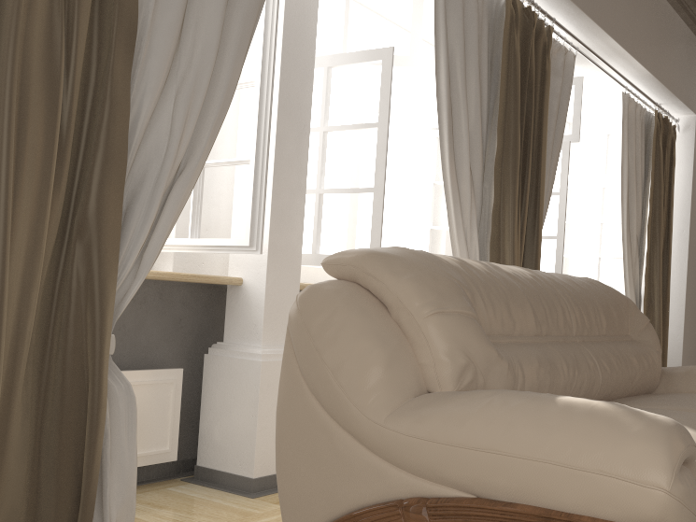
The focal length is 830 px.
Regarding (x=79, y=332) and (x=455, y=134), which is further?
(x=455, y=134)

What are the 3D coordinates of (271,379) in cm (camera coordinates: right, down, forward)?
(-29, 45, 313)

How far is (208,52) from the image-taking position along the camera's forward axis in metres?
2.39

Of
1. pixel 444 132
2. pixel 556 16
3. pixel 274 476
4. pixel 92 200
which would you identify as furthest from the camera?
pixel 556 16

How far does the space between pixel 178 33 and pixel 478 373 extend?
1226 mm

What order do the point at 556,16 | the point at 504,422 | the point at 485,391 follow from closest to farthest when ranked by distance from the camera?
the point at 504,422 → the point at 485,391 → the point at 556,16

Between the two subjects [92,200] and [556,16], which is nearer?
[92,200]

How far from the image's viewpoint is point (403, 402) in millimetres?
1910

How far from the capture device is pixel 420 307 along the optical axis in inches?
79.3

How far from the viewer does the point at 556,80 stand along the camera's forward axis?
4.42 m

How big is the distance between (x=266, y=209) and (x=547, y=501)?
1851mm

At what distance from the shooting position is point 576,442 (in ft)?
5.26

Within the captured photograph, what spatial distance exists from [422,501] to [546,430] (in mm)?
329

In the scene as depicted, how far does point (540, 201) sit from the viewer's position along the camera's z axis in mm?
4056

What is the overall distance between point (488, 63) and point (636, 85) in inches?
85.4

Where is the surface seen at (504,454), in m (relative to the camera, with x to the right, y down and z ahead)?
(0.32, 0.40, 1.67)

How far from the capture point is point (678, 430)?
1.62 m

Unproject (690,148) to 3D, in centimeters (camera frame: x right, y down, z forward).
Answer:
(260, -86, 617)

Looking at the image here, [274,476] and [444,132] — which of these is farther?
[444,132]

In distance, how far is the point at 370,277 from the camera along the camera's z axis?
2110 millimetres

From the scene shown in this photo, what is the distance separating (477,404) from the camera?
1786mm

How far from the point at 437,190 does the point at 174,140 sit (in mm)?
2908

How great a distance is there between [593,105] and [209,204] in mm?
3720
